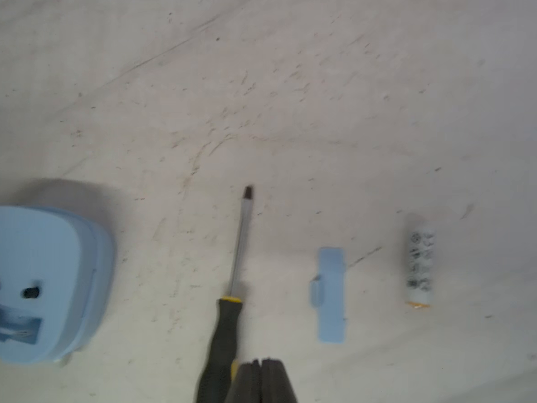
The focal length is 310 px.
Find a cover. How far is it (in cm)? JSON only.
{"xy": [330, 297], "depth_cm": 20.8}
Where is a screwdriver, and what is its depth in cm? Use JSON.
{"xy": [233, 297], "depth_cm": 21.6}
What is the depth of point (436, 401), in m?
0.191
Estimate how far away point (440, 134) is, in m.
0.221
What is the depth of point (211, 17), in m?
0.259
